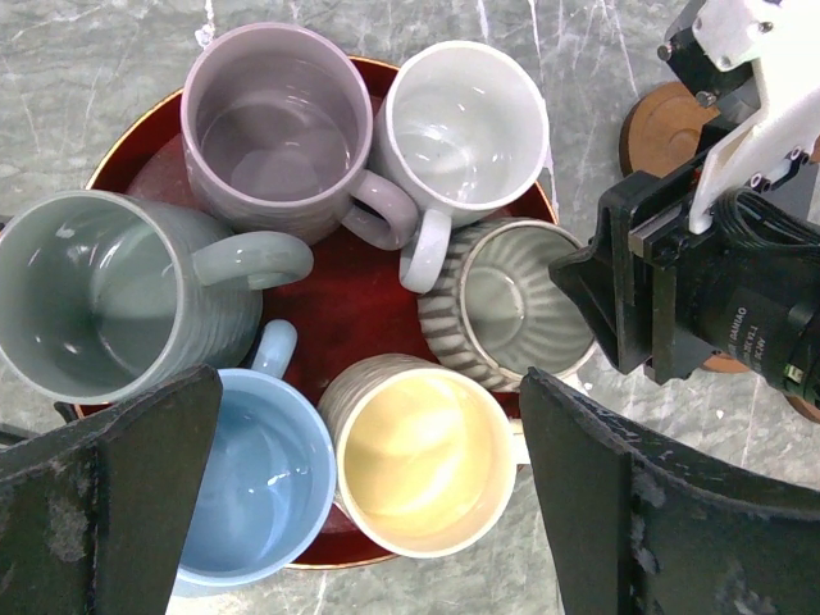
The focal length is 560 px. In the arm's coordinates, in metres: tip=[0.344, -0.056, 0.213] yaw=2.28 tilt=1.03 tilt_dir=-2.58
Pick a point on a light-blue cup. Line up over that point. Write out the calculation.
Light-blue cup: at (268, 479)
Where the gripper would land: (306, 378)
Gap right in the picture ≈ -0.021 m
Gap up in the picture ≈ -0.058 m
Picture right, in the arm's axes = (cos(yaw), sin(yaw)) = (cos(2.28), sin(2.28)) = (-0.651, 0.759)
Picture up, in the arm's axes = (-sin(yaw), cos(yaw)) = (-0.759, -0.651)
Move = gap right * picture right + gap up * picture up = -0.021 * (-0.651, 0.759) + (-0.058) * (-0.759, -0.651) = (0.058, 0.022) m
Goal = tip + move = (0.344, -0.056) + (0.058, 0.022) = (0.402, -0.034) m
Distance to move = sqrt(0.058^2 + 0.022^2) = 0.062 m
Lined up before moving (within 0.02 m)? 0.062 >= 0.02, so no
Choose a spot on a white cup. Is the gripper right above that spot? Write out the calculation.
White cup: at (460, 150)
Where the gripper would land: (306, 378)
Gap right in the picture ≈ 0.094 m
Gap up in the picture ≈ 0.148 m
Picture right, in the arm's axes = (cos(yaw), sin(yaw)) = (cos(2.28), sin(2.28)) = (-0.651, 0.759)
Picture up, in the arm's axes = (-sin(yaw), cos(yaw)) = (-0.759, -0.651)
Move = gap right * picture right + gap up * picture up = 0.094 * (-0.651, 0.759) + 0.148 * (-0.759, -0.651) = (-0.174, -0.025) m
Goal = tip + move = (0.344, -0.056) + (-0.174, -0.025) = (0.170, -0.081) m
Distance to move = sqrt((-0.174)^2 + (-0.025)^2) = 0.176 m
Lined up (within 0.02 m)? 0.176 >= 0.02, so no
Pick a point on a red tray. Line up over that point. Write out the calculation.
Red tray: at (351, 308)
Where the gripper would land: (306, 378)
Gap right in the picture ≈ 0.027 m
Gap up in the picture ≈ 0.044 m
Picture right, in the arm's axes = (cos(yaw), sin(yaw)) = (cos(2.28), sin(2.28)) = (-0.651, 0.759)
Picture up, in the arm's axes = (-sin(yaw), cos(yaw)) = (-0.759, -0.651)
Move = gap right * picture right + gap up * picture up = 0.027 * (-0.651, 0.759) + 0.044 * (-0.759, -0.651) = (-0.051, -0.008) m
Goal = tip + move = (0.344, -0.056) + (-0.051, -0.008) = (0.293, -0.064) m
Distance to move = sqrt((-0.051)^2 + (-0.008)^2) = 0.052 m
Lined up before moving (within 0.02 m)? 0.052 >= 0.02, so no
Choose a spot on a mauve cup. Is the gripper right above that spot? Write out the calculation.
Mauve cup: at (276, 105)
Where the gripper would land: (306, 378)
Gap right in the picture ≈ -0.024 m
Gap up in the picture ≈ 0.156 m
Picture right, in the arm's axes = (cos(yaw), sin(yaw)) = (cos(2.28), sin(2.28)) = (-0.651, 0.759)
Picture up, in the arm's axes = (-sin(yaw), cos(yaw)) = (-0.759, -0.651)
Move = gap right * picture right + gap up * picture up = -0.024 * (-0.651, 0.759) + 0.156 * (-0.759, -0.651) = (-0.103, -0.120) m
Goal = tip + move = (0.344, -0.056) + (-0.103, -0.120) = (0.241, -0.176) m
Distance to move = sqrt((-0.103)^2 + (-0.120)^2) = 0.158 m
Lined up (within 0.02 m)? 0.158 >= 0.02, so no
